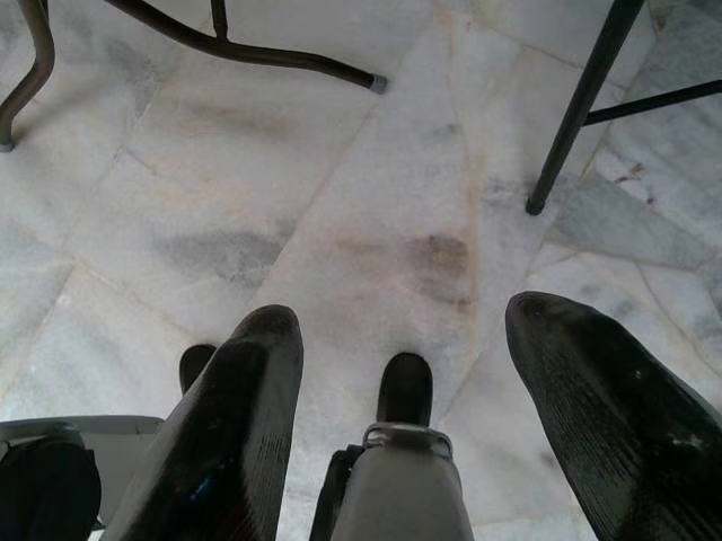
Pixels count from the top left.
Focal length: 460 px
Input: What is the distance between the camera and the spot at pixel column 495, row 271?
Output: 24.7 inches
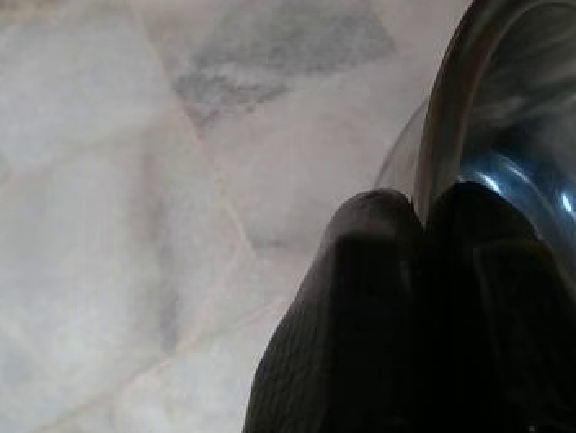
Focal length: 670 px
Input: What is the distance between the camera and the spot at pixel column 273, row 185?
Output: 27.3 inches
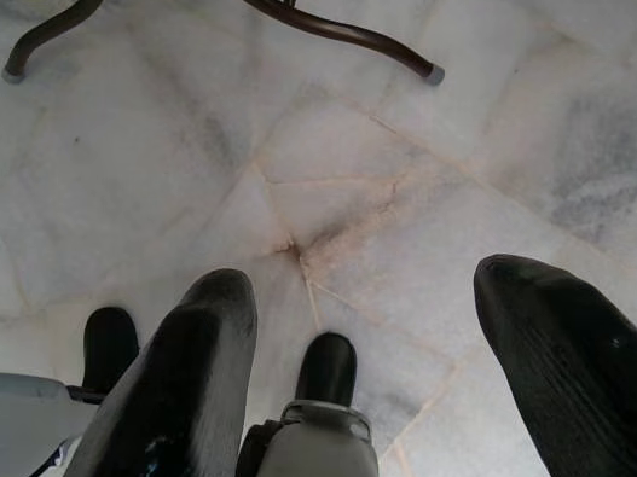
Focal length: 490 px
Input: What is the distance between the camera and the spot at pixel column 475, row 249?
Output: 25.2 inches
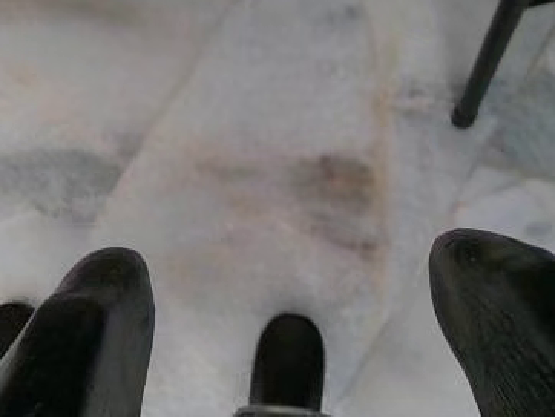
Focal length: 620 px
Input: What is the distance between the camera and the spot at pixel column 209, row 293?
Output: 24.8 inches
